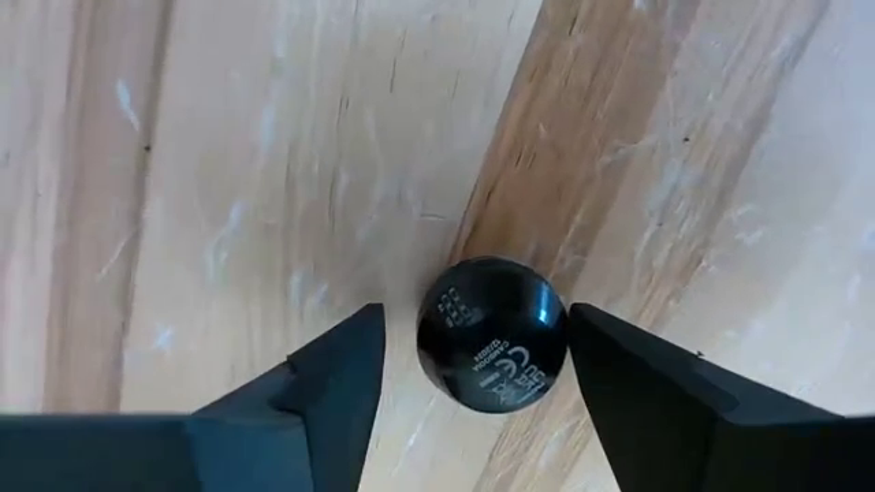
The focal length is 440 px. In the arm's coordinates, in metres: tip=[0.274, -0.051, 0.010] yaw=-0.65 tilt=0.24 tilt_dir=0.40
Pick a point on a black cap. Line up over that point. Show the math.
Black cap: at (491, 335)
Where the gripper would land: (481, 326)
Offset right in the image ≈ -0.001 m
Offset up in the image ≈ 0.002 m
Image right, in the arm's axes = (cos(yaw), sin(yaw)) = (cos(-0.65), sin(-0.65)) = (0.796, -0.605)
Image up, in the arm's axes = (-sin(yaw), cos(yaw)) = (0.605, 0.796)
Move = offset right × image right + offset up × image up = -0.001 × (0.796, -0.605) + 0.002 × (0.605, 0.796) = (0.000, 0.002) m
Goal = tip + move = (0.274, -0.051) + (0.000, 0.002) = (0.274, -0.049) m
Distance to move = √(0.000² + 0.002²) = 0.002 m
Lined up to begin with (within 0.02 m)? 0.002 < 0.02, so yes
